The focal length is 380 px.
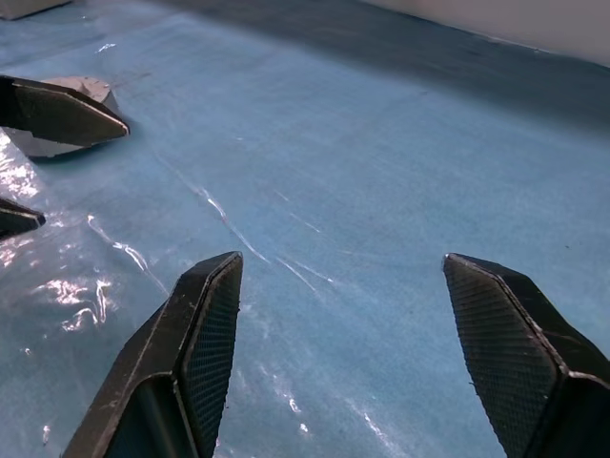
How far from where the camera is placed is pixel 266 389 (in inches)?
6.90

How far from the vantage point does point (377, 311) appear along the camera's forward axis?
0.20 metres

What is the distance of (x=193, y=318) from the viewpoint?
6.9 centimetres

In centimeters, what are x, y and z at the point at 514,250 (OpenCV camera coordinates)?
(12.7, 1.0, 22.3)

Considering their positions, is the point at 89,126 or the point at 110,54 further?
the point at 110,54

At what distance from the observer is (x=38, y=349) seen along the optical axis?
0.20 meters

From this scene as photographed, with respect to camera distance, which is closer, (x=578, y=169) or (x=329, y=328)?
(x=329, y=328)

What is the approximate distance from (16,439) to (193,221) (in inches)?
5.70

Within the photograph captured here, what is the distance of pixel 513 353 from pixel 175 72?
0.47 m

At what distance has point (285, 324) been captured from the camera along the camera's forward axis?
0.20m

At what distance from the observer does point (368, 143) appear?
1.030ft

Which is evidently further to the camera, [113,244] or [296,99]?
[296,99]

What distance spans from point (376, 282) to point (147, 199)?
17.9 cm

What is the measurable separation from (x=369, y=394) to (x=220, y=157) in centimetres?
22.0

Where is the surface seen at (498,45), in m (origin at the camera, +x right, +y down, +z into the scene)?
(0.233, -0.223, 0.440)

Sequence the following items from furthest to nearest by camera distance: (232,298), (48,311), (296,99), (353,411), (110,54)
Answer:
(110,54), (296,99), (48,311), (353,411), (232,298)

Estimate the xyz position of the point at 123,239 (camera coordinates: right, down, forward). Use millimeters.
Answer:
(-119, 4, 251)

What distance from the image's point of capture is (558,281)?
20.6 centimetres

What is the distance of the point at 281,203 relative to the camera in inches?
10.46

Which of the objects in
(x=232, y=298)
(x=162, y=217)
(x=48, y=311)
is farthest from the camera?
(x=162, y=217)

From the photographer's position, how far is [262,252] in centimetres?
23.4

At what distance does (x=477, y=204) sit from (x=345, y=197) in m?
0.09
